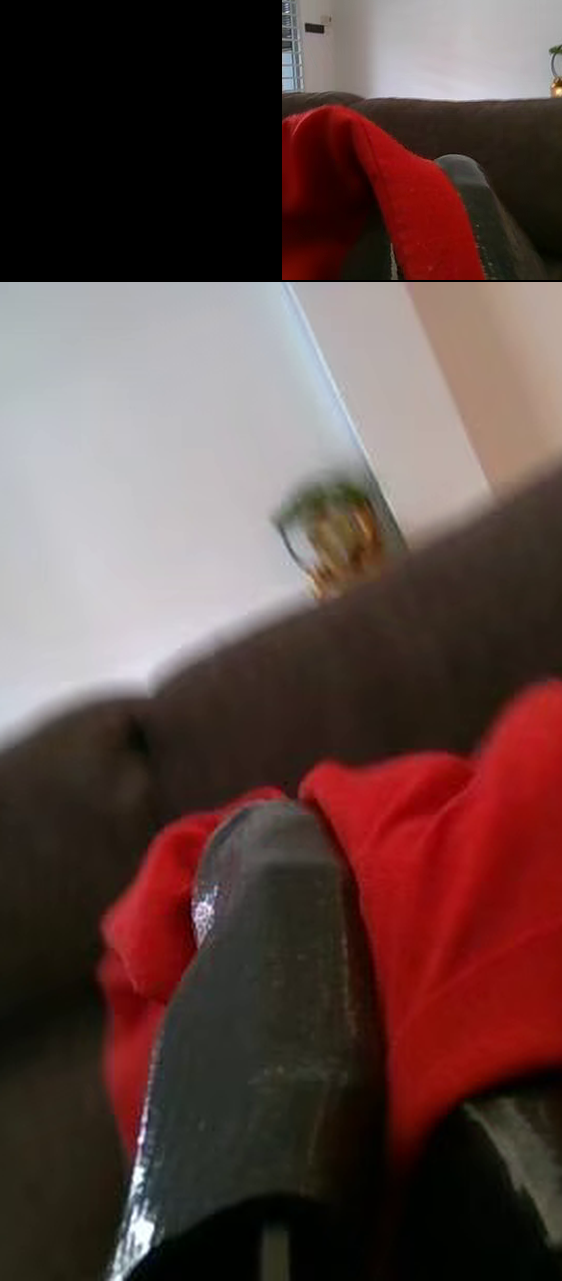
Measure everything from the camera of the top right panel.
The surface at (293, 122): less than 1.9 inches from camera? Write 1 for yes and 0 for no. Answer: 0
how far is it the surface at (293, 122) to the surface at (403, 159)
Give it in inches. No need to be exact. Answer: 1 inch
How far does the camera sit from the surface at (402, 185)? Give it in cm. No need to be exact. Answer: 6 centimetres
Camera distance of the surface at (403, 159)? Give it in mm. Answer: 65 millimetres
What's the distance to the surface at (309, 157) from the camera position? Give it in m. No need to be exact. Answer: 0.07 metres
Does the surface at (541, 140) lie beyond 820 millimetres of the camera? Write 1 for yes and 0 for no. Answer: 0
